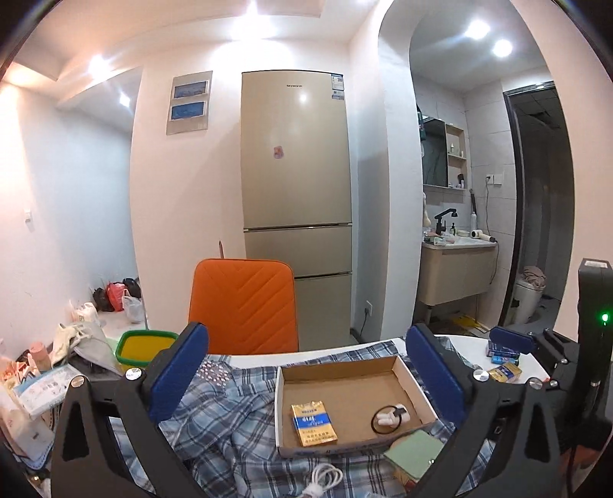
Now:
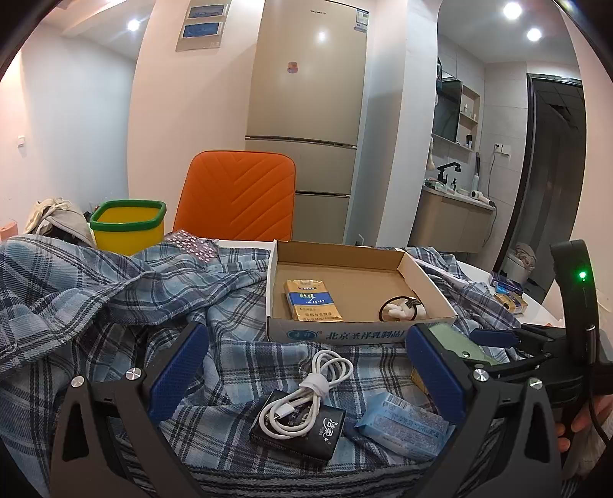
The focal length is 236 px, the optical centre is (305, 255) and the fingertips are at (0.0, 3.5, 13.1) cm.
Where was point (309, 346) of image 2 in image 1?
[310, 462]
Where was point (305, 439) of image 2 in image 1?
out of view
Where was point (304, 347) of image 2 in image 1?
[306, 464]
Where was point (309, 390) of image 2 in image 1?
[309, 495]
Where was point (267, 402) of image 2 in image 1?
out of view
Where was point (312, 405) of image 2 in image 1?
out of view
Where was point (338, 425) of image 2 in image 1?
out of view
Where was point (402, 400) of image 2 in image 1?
[382, 494]
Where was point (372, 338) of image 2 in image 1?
[361, 447]
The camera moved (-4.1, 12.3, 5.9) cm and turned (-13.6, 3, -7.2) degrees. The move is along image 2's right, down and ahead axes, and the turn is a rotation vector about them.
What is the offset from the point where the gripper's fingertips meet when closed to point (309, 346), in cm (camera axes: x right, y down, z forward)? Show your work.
Same point in image 1: (310, 462)
Lens distortion: too large to triangulate
Depth by eye ~ 21.8 cm
Right of the camera ~ 0.4 cm
Down from the camera ~ 8.8 cm
Offset = (right, down, depth) - fingertips = (0.4, 8.8, 21.8) - (0.0, 3.5, 13.1) = (0.4, 5.3, 8.7) cm
Is that point where the fingertips would close? no
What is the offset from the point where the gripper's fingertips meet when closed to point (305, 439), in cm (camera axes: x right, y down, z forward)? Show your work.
Same point in image 1: out of view, so can't triangulate
Depth by eye ~ 13.1 cm
Right of the camera ~ 0.0 cm
Down from the camera ~ 13.2 cm
Offset = (right, down, depth) - fingertips = (0.0, 13.2, 13.1) - (0.0, 3.5, 13.1) = (0.0, 9.7, 0.0) cm
Is that point where the fingertips would close? no
